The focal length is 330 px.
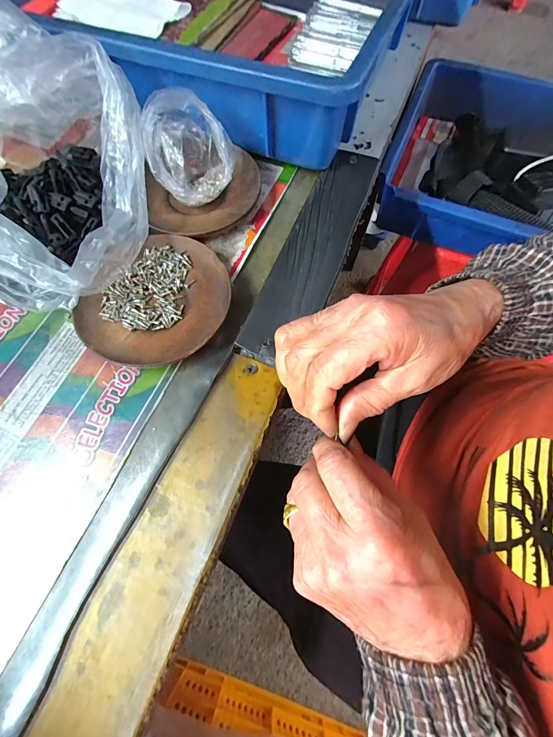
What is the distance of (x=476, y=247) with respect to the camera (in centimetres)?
41.6

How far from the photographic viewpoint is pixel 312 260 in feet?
0.888

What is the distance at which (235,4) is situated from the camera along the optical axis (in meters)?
0.391

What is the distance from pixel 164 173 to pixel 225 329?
5.72 inches

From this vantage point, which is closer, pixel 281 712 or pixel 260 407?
pixel 260 407

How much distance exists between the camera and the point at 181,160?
28.3 centimetres

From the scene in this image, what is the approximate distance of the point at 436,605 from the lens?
146 millimetres

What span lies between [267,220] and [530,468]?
0.269 m

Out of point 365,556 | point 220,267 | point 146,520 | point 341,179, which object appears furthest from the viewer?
point 341,179

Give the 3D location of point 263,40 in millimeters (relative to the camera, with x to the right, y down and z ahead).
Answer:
(-15, -373, 371)

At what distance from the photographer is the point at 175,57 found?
24.6 cm

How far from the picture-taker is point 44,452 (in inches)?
8.70

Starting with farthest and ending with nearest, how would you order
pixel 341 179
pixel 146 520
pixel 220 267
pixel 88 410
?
pixel 341 179 → pixel 220 267 → pixel 88 410 → pixel 146 520

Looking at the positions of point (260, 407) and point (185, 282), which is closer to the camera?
point (260, 407)

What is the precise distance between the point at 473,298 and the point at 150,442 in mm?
224

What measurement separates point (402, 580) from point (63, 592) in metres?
0.190

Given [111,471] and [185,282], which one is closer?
[111,471]

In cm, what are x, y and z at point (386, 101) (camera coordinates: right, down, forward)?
(12.1, -29.3, 35.9)

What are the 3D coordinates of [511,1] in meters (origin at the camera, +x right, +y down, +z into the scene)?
(1.243, -1.940, 1.723)

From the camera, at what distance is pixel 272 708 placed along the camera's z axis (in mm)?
641

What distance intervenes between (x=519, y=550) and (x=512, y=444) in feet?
0.212

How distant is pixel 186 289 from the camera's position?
0.856 feet

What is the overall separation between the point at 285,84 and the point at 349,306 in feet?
0.602
